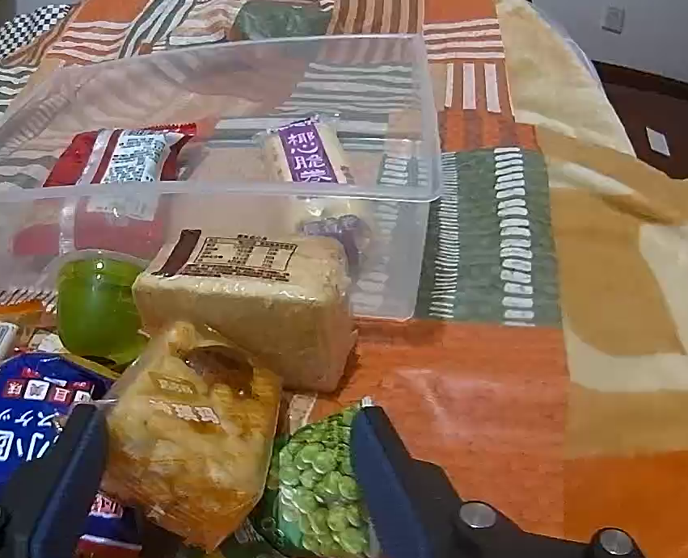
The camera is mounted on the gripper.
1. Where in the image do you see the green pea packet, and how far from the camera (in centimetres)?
(320, 488), 14 centimetres
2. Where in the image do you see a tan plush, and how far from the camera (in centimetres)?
no tan plush in this image
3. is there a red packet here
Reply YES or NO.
YES
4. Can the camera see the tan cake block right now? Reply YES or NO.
YES
